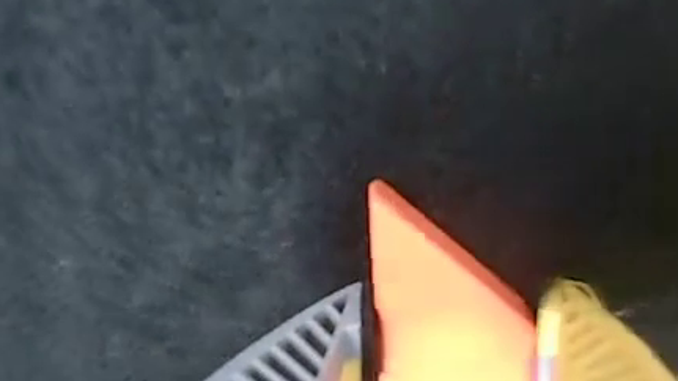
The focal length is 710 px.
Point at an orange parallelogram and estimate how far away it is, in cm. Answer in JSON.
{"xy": [458, 337], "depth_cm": 11.2}
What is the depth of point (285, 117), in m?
0.101
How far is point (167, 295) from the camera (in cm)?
11.5
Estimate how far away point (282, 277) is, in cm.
11.4
